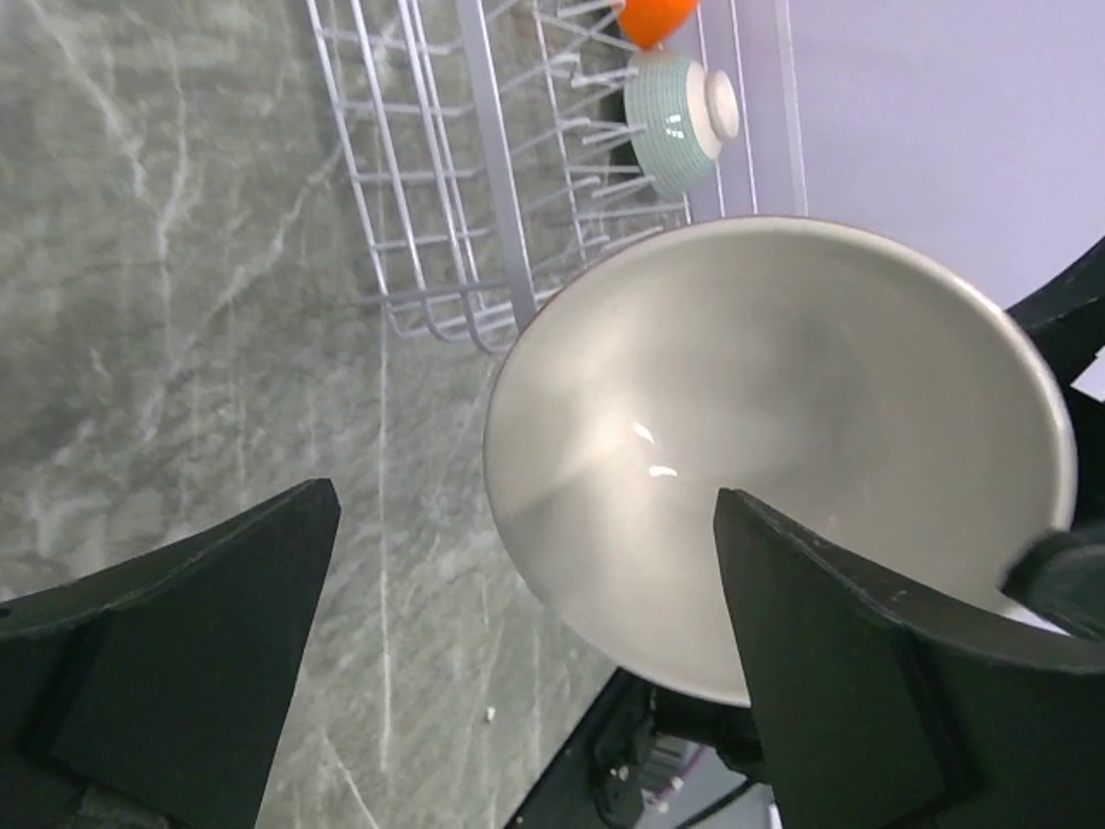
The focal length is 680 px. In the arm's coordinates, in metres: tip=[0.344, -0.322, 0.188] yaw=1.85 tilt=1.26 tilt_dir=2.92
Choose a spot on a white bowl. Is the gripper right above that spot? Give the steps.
White bowl: at (803, 363)
Going straight down, the gripper lands at: (512, 498)
Offset right in the image ≈ 0.039 m
Offset up in the image ≈ 0.031 m
Image right, in the arm's axes = (cos(yaw), sin(yaw)) = (cos(1.85), sin(1.85)) = (-0.276, 0.961)
Image up, in the arm's axes = (-sin(yaw), cos(yaw)) = (-0.961, -0.276)
Move = offset right × image right + offset up × image up = 0.039 × (-0.276, 0.961) + 0.031 × (-0.961, -0.276) = (-0.041, 0.029) m
Target = tip + move = (0.344, -0.322) + (-0.041, 0.029) = (0.303, -0.293) m
Distance to move = √((-0.041)² + 0.029²) = 0.050 m
Lined up (within 0.02 m)? 0.050 ≥ 0.02, so no
